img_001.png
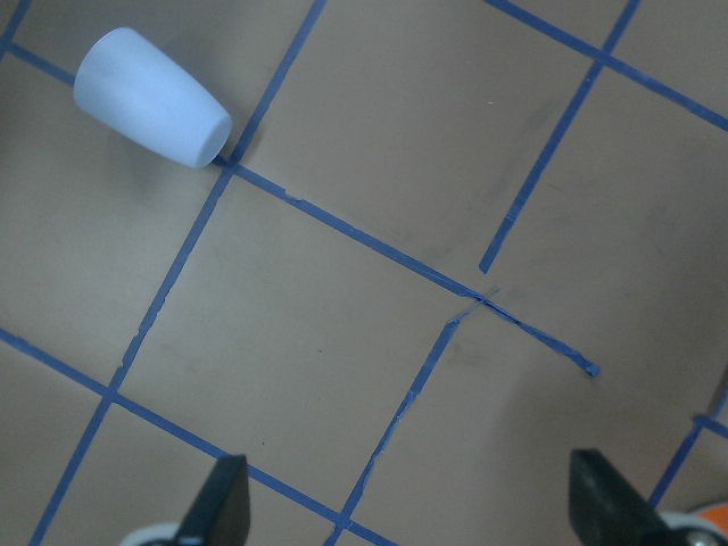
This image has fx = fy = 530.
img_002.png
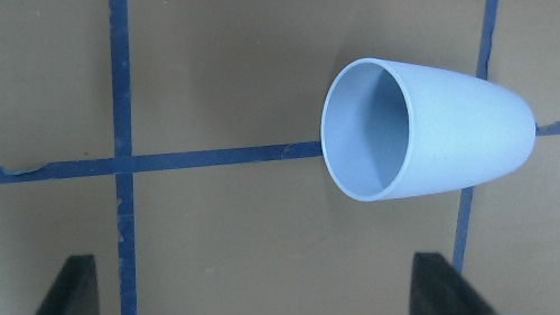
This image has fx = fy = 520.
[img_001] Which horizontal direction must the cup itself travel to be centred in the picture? right
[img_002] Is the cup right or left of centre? right
